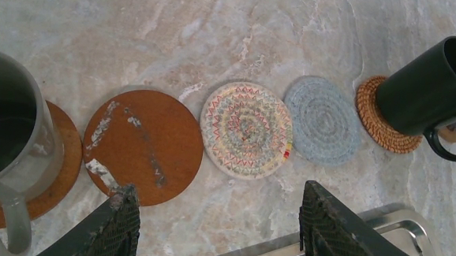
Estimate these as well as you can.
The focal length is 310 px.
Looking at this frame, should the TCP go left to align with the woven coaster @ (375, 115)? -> No.
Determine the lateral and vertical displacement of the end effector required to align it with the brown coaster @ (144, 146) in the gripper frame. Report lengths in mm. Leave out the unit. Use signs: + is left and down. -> (+68, +103)
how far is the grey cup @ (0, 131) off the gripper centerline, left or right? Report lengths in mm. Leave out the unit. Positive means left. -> +177
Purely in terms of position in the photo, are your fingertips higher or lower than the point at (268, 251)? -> Higher.
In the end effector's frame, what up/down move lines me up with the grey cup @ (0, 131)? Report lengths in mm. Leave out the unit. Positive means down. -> +69
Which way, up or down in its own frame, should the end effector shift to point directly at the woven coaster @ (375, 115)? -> down
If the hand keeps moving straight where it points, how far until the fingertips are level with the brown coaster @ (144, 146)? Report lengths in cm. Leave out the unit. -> 16.0
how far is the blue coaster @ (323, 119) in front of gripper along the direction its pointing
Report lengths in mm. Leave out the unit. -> 241
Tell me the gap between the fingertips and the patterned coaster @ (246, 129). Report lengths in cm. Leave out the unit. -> 23.6
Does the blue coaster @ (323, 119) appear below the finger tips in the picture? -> No.
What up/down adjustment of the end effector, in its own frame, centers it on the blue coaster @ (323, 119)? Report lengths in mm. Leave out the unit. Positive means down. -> +123
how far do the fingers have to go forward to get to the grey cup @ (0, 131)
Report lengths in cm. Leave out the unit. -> 13.5
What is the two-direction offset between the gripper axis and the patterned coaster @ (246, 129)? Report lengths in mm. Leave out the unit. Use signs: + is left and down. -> (-30, +113)
